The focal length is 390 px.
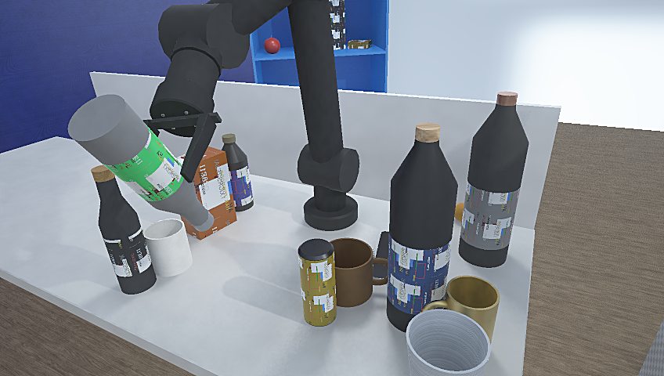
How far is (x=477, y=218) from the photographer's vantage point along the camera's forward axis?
691mm

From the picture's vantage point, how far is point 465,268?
2.375 feet

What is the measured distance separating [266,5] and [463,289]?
0.520m

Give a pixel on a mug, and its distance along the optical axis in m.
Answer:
(168,249), 0.711 m

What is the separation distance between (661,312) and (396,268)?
2.013 meters

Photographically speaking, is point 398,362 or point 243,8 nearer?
point 398,362

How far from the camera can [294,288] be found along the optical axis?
691mm

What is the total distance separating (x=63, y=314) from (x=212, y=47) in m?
2.032

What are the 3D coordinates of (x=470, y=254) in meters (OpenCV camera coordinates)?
(0.258, 0.123, 0.727)

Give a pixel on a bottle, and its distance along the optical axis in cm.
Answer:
(238,173), 90.7 cm

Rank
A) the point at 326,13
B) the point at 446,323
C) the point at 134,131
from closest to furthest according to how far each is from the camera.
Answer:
the point at 134,131
the point at 446,323
the point at 326,13

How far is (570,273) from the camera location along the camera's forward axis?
2120 millimetres

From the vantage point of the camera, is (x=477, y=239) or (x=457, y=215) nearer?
(x=477, y=239)

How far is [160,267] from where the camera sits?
0.725 metres

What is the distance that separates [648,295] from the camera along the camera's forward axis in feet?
6.398

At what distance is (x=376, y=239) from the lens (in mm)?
820

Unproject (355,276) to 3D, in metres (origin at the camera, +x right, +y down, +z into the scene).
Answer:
(0.038, 0.141, 0.620)

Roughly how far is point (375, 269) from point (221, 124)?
0.923m

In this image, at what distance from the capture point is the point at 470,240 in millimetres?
717
